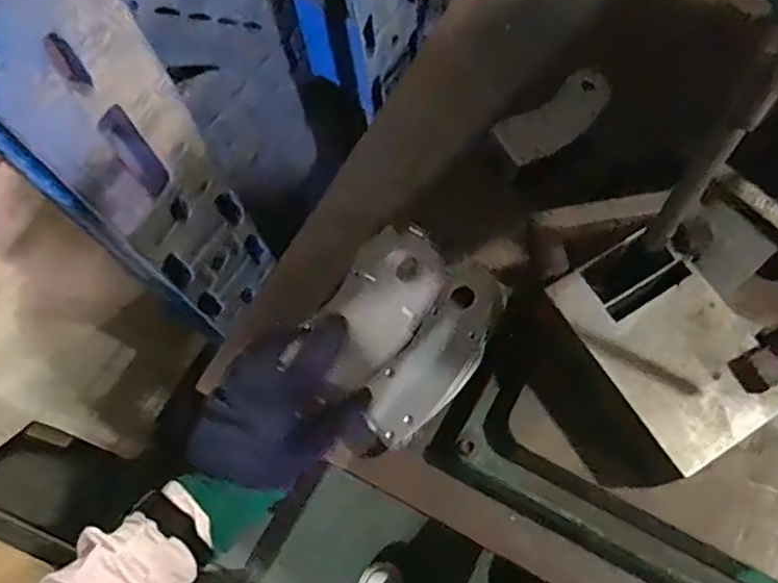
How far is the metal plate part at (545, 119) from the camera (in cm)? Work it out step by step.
Edge pixels: (501, 154), (608, 83)
Real size ≈ 14.6 cm
Apparent size = √((608 − 501)² + (154 − 83)²) = 128 px
Focal length ≈ 630 px
Distance = focal length × real size / apparent size = 630 × 14.6 / 128 = 71.9 cm
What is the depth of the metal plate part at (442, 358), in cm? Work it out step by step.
Edge pixels: (495, 277), (366, 452)
Real size ≈ 20.2 cm
Apparent size = √((495 − 366)² + (452 − 277)²) = 217 px
Distance = focal length × real size / apparent size = 630 × 20.2 / 217 = 58.6 cm
